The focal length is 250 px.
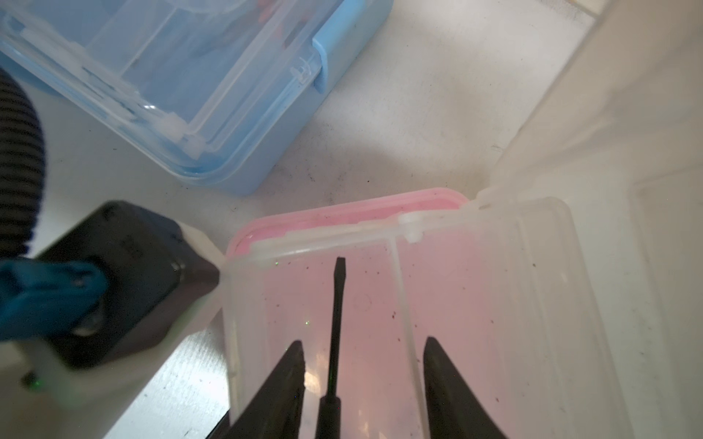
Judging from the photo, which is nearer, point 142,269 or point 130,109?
point 142,269

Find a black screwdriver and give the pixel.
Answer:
[336,300]

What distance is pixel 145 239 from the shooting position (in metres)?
0.070

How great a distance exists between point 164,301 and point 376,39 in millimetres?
283

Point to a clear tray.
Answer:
(475, 303)

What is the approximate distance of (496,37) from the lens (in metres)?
0.285

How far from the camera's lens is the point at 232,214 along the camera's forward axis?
0.214 metres

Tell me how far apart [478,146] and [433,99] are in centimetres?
6.6

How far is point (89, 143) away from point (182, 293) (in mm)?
225

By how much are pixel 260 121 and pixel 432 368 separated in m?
0.151

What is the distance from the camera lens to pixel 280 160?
22.7cm

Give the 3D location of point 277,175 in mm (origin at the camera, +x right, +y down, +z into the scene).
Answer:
(-69, -36, 224)

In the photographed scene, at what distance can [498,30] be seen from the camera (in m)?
0.287

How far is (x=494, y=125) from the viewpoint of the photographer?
0.870 ft

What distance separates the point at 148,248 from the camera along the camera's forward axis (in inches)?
2.75

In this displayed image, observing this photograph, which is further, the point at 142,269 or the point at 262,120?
the point at 262,120

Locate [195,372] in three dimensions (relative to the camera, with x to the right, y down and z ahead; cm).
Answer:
(-12.4, 11.4, 19.2)

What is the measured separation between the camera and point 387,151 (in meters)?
0.243

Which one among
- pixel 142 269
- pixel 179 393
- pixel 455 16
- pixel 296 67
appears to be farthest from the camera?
pixel 455 16
